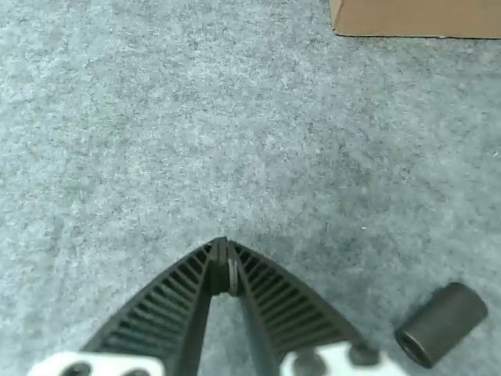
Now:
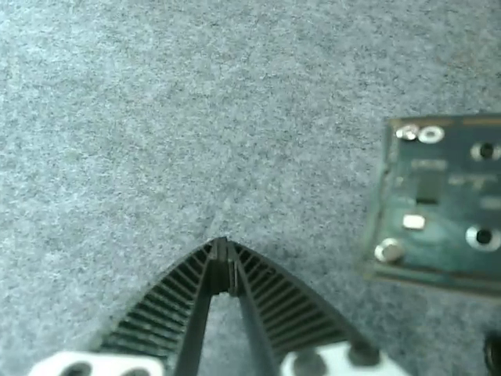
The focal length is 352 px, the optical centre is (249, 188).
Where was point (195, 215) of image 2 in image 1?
[40, 229]
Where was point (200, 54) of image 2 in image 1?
[13, 58]
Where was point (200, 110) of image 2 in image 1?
[24, 118]
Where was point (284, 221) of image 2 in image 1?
[138, 206]
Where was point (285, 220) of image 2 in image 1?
[139, 205]
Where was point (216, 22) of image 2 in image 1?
[25, 19]
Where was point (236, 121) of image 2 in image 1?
[67, 118]
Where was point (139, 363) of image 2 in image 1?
on the gripper
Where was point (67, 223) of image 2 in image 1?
out of view
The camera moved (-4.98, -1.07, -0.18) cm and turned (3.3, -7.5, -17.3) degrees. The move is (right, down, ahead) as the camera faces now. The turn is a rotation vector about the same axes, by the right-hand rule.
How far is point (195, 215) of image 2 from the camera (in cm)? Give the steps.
In image 1: (40, 229)
Lens distortion: small
Without the rotation = (40, 229) rotated by (-3.3, 7.5, 17.3) degrees = (92, 192)
Shift in x = 92 - 195 = -103 px
Pixels from centre = 92 - 249 = -157 px
Depth = (focal length · move right - pixels from centre · move ahead) / shift = (352 · (-4.98) - (-157) · (-0.18)) / (-103) = (-1752.96 - 28.26) / (-103) = -1781.22 / (-103) = 17.3 cm
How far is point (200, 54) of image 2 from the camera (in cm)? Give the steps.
In image 1: (13, 58)
Lens distortion: small
Without the rotation = (13, 58) rotated by (-3.3, 7.5, 17.3) degrees = (119, 36)
Shift in x = 119 - 200 = -81 px
Pixels from centre = 119 - 249 = -130 px
Depth = (focal length · move right - pixels from centre · move ahead) / shift = (352 · (-4.98) - (-130) · (-0.18)) / (-81) = (-1752.96 - 23.4) / (-81) = -1776.36 / (-81) = 21.9 cm
